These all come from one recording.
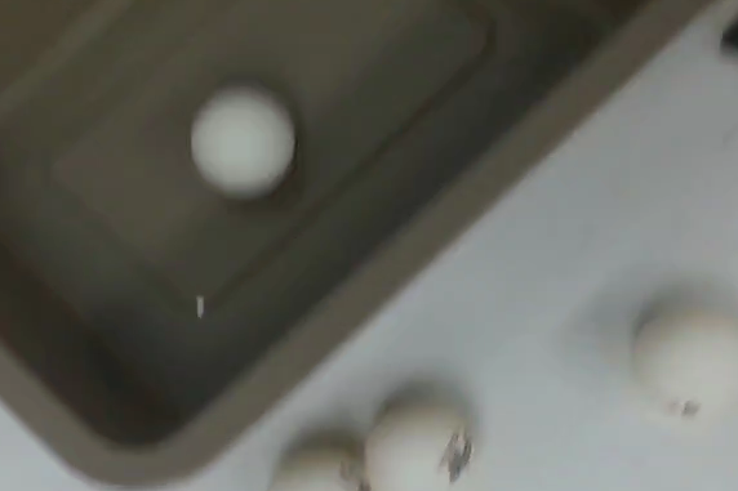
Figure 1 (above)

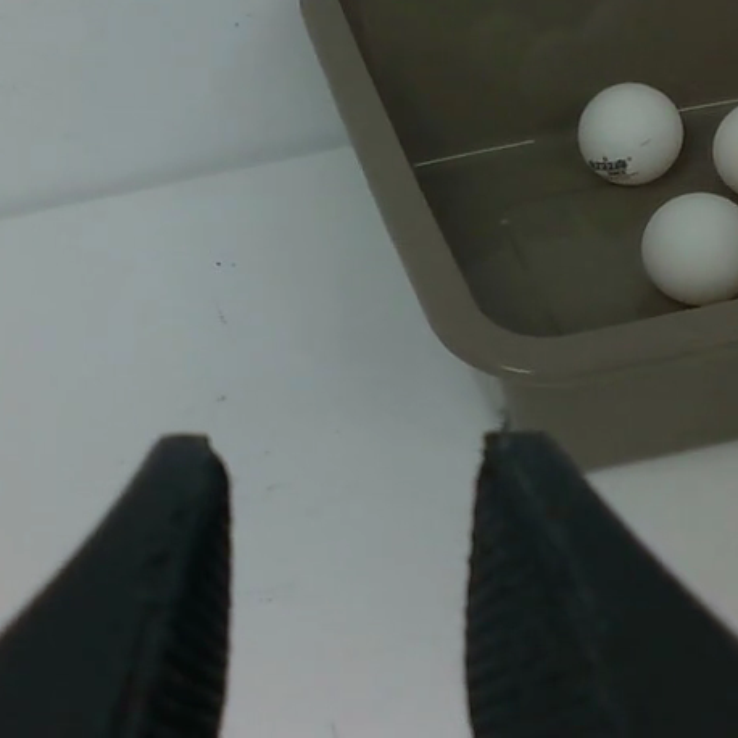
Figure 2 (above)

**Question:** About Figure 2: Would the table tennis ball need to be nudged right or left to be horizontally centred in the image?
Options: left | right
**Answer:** left

